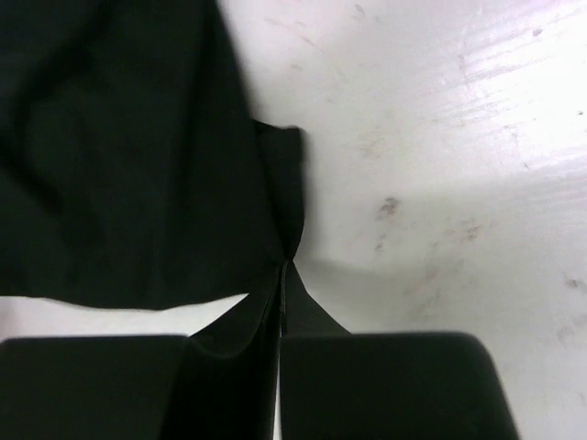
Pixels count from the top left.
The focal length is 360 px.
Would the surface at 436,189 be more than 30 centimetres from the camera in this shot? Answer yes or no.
no
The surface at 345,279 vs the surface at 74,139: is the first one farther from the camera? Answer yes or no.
no
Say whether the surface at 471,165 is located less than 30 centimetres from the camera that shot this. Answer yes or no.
yes
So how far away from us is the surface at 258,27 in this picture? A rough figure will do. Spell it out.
seventeen centimetres
